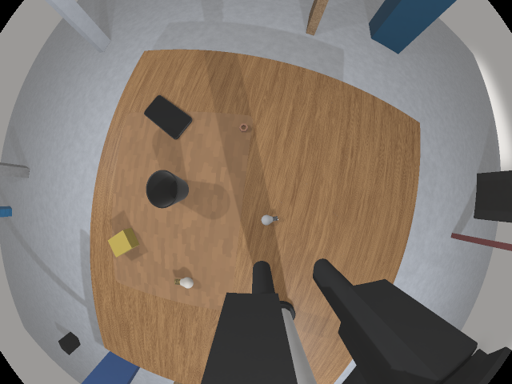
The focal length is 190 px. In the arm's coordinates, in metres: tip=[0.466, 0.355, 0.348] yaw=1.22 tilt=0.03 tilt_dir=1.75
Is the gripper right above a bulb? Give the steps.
Bulb: at (268, 219)
Going straight down, the gripper lands at: (264, 218)
Offset right in the image ~ 0.009 m
Offset up in the image ~ -0.001 m
Image right, in the arm's axes = (cos(yaw), sin(yaw)) = (cos(1.22), sin(1.22)) = (0.344, 0.939)
Image up, in the arm's axes = (-sin(yaw), cos(yaw)) = (-0.939, 0.344)
Move = offset right * image right + offset up * image up = 0.009 * (0.344, 0.939) + (-0.001) * (-0.939, 0.344) = (0.004, 0.008) m
Goal = tip + move = (0.466, 0.355) + (0.004, 0.008) = (0.470, 0.363) m
Distance to move = sqrt(0.004**2 + 0.008**2) = 0.009 m
Lined up (within 0.02 m)? 0.009 < 0.02, so yes
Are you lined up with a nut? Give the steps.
Nut: at (245, 130)
Going straight down, the gripper lands at: (264, 218)
Offset right in the image ~ -0.048 m
Offset up in the image ~ 0.215 m
Image right, in the arm's axes = (cos(yaw), sin(yaw)) = (cos(1.22), sin(1.22)) = (0.344, 0.939)
Image up, in the arm's axes = (-sin(yaw), cos(yaw)) = (-0.939, 0.344)
Move = offset right * image right + offset up * image up = -0.048 * (0.344, 0.939) + 0.215 * (-0.939, 0.344) = (-0.218, 0.029) m
Goal = tip + move = (0.466, 0.355) + (-0.218, 0.029) = (0.248, 0.384) m
Distance to move = sqrt((-0.218)**2 + 0.029**2) = 0.220 m
Lined up (within 0.02 m)? 0.220 >= 0.02, so no
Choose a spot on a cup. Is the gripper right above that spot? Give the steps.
Cup: at (166, 189)
Going straight down, the gripper lands at: (264, 218)
Offset right in the image ~ -0.241 m
Offset up in the image ~ 0.067 m
Image right, in the arm's axes = (cos(yaw), sin(yaw)) = (cos(1.22), sin(1.22)) = (0.344, 0.939)
Image up, in the arm's axes = (-sin(yaw), cos(yaw)) = (-0.939, 0.344)
Move = offset right * image right + offset up * image up = -0.241 * (0.344, 0.939) + 0.067 * (-0.939, 0.344) = (-0.146, -0.203) m
Goal = tip + move = (0.466, 0.355) + (-0.146, -0.203) = (0.320, 0.152) m
Distance to move = sqrt((-0.146)**2 + (-0.203)**2) = 0.250 m
Lined up (within 0.02 m)? 0.250 >= 0.02, so no
